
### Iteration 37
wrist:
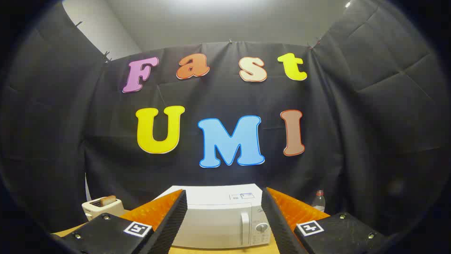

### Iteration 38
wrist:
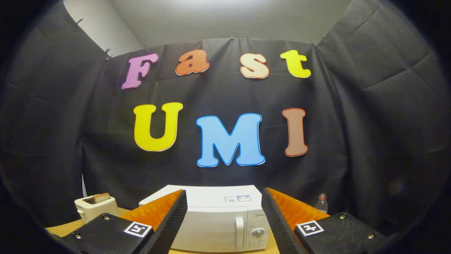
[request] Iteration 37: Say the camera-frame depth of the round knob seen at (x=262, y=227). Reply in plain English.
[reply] I'd say 37.5 centimetres.
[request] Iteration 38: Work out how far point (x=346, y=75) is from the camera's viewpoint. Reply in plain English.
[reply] Its depth is about 67.1 centimetres.
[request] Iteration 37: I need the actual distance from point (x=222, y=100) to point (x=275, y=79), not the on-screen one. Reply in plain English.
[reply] The distance is about 38.1 centimetres.
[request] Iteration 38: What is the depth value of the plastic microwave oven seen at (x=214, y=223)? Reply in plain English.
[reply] Around 35.5 centimetres.
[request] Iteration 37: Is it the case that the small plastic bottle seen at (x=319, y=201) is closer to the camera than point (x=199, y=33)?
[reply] yes
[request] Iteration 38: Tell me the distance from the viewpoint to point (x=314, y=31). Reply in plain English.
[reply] Point (x=314, y=31) sits about 157.3 centimetres away.
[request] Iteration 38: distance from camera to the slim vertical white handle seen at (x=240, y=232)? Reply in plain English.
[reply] Maybe 33.5 centimetres.
